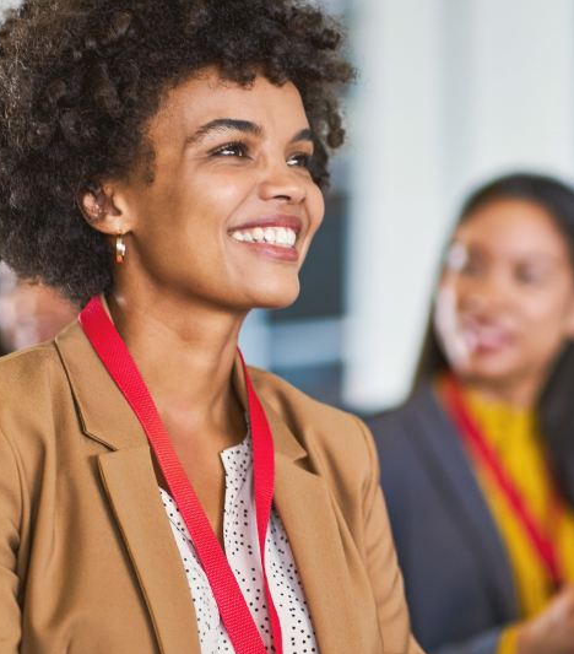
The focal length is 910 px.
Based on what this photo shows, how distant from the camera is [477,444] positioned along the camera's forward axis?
2.83 m

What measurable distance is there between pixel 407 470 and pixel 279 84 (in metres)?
1.53

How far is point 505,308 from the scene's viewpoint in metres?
3.02

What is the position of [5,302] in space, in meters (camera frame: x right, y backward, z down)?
(-0.99, -3.23, -0.09)

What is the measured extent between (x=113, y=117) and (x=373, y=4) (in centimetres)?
318

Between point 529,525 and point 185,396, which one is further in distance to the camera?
point 529,525

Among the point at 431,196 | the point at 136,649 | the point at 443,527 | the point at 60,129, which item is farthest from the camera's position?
the point at 431,196

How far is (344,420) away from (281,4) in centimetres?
75

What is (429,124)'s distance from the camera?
13.6ft

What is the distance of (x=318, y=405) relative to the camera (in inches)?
66.1

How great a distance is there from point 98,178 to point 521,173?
79.1 inches

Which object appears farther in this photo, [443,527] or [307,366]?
[307,366]

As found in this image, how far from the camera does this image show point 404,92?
419 centimetres

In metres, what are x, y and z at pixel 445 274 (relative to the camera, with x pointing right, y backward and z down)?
(0.55, -3.12, -0.18)

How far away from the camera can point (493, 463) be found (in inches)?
111

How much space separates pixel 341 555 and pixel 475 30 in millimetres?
3057

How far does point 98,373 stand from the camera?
4.57 feet

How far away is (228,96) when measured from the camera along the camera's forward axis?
56.6 inches

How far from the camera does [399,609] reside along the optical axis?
160 centimetres

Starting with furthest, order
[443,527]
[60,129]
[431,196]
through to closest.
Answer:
[431,196] → [443,527] → [60,129]

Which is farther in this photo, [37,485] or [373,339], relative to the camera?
[373,339]

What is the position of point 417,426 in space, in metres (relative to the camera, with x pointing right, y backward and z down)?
(0.41, -2.83, 0.31)

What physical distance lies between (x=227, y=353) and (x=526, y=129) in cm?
268
